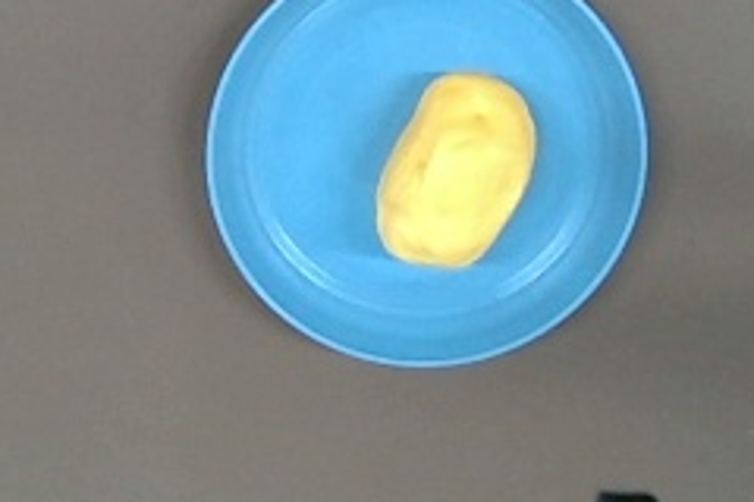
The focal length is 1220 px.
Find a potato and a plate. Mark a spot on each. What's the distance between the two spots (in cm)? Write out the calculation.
Potato: pixel (450, 170), depth: about 52.1 cm
Plate: pixel (293, 177), depth: about 56.7 cm
Offset across the image: about 6.9 cm
Depth offset = 56.7 - 52.1 = 4.6 cm
Distance = sqrt(offset across the image^2 + depth offset^2) = sqrt(6.9^2 + 4.6^2) = 8.3 cm
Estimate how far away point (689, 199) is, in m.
0.575
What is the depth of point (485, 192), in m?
0.522
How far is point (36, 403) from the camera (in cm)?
59.6
